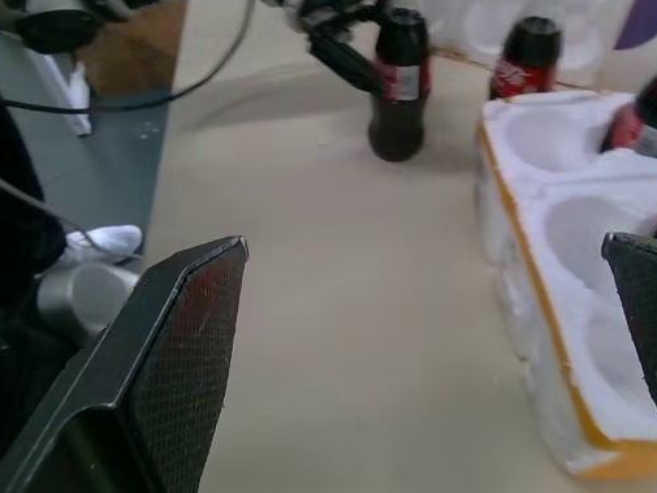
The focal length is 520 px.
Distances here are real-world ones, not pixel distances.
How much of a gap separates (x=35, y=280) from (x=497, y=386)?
0.43 m

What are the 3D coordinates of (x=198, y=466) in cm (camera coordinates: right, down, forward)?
(-1.9, 3.2, 7.6)

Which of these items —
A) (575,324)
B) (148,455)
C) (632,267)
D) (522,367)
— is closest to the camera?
(148,455)

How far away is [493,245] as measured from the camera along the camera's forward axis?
37.6 cm

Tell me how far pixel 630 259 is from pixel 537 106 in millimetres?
322

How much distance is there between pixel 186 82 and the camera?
0.56 metres

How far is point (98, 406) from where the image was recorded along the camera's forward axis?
0.06m

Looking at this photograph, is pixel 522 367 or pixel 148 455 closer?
pixel 148 455

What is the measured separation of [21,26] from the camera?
1.348 ft

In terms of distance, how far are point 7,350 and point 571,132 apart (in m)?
0.47

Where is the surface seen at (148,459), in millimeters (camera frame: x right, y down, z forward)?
(-21, 25, 62)

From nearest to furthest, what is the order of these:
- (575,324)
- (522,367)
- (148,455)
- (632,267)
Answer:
(148,455) < (632,267) < (575,324) < (522,367)

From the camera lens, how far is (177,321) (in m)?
0.07

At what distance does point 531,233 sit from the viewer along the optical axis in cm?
31.1

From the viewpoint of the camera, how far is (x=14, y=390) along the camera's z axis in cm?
41.8

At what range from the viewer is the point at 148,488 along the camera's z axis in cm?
6.4

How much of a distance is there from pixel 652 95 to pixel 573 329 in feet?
0.59

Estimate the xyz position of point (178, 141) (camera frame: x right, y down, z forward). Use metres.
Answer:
(-0.149, -0.106, 0.516)

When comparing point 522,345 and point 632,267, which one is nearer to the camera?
point 632,267

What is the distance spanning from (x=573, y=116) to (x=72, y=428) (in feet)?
1.31

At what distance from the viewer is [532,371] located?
32.2cm

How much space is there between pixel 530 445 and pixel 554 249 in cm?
12.7
